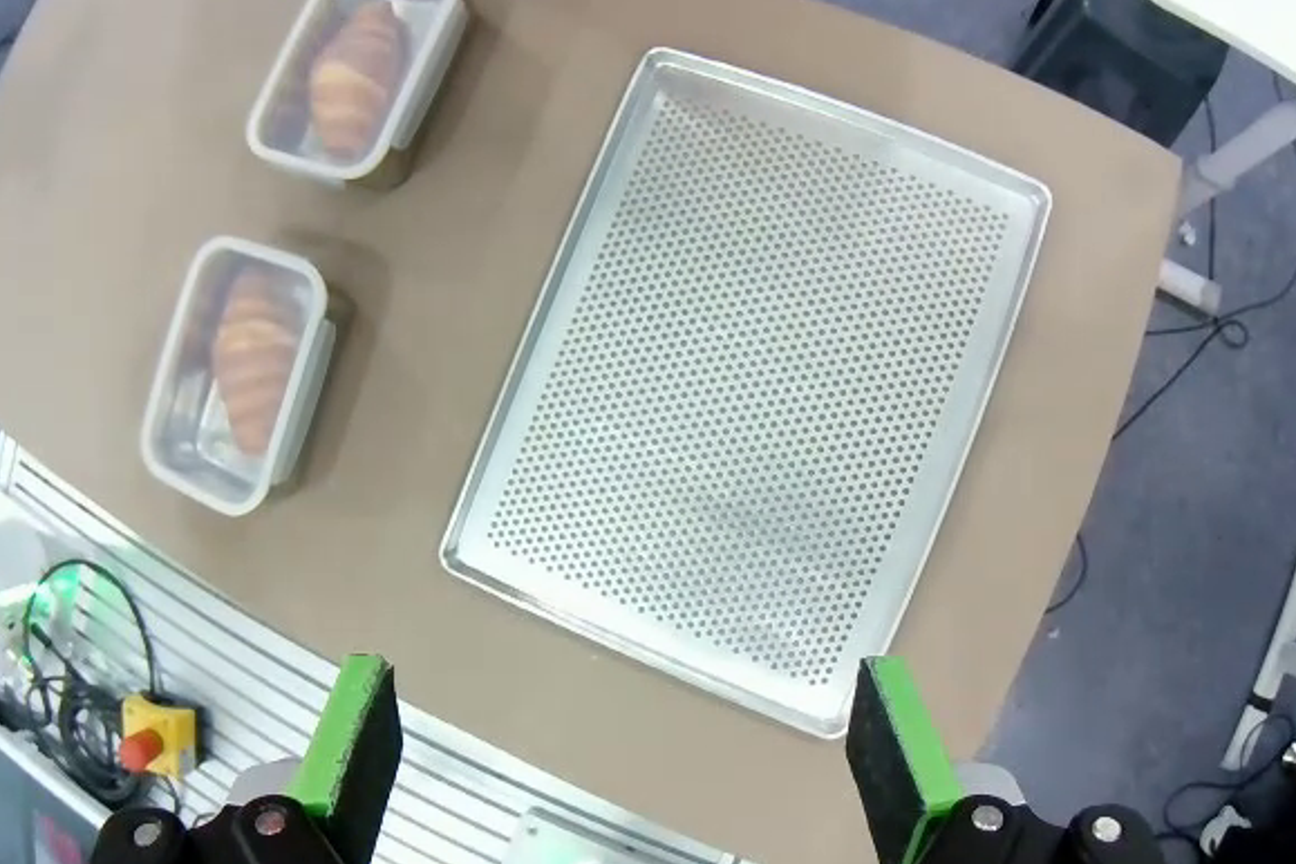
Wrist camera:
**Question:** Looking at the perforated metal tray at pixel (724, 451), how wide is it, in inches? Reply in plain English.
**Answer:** Edge to edge, the perforated metal tray at pixel (724, 451) spans 12.2 in.

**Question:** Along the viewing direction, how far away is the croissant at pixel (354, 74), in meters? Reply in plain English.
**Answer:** The distance from the camera to the croissant at pixel (354, 74) is 0.575 m.

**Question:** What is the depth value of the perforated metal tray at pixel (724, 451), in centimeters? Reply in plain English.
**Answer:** The perforated metal tray at pixel (724, 451) is at a depth of 53.8 cm.

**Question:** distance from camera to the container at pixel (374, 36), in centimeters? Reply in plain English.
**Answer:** The range from the camera to the container at pixel (374, 36) is 59.0 cm.

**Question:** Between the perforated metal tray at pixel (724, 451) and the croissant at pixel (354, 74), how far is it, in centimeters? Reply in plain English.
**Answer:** The straight-line distance between the croissant at pixel (354, 74) and the perforated metal tray at pixel (724, 451) is 41.0 cm.

